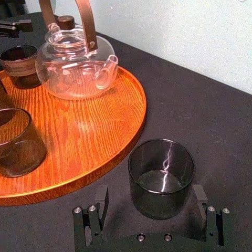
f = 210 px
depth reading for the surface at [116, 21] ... 56 centimetres
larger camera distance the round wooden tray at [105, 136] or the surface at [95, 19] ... The surface at [95, 19]
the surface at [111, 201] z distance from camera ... 23 centimetres
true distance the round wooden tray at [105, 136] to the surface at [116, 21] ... 39 centimetres
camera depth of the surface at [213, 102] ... 35 centimetres
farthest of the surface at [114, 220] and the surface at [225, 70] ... The surface at [225, 70]
